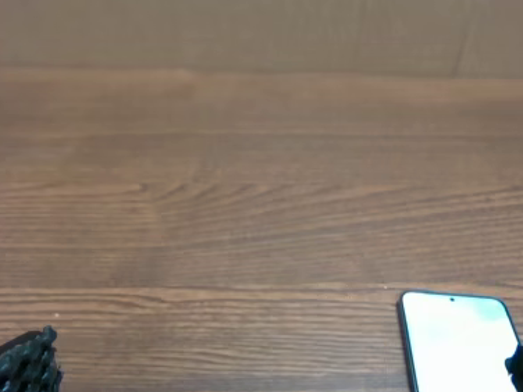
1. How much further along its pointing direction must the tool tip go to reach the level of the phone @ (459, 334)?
around 16.3 centimeters
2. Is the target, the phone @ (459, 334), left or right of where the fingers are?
right
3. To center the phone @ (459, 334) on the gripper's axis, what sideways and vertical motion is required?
right 12.6 centimeters and down 14.6 centimeters
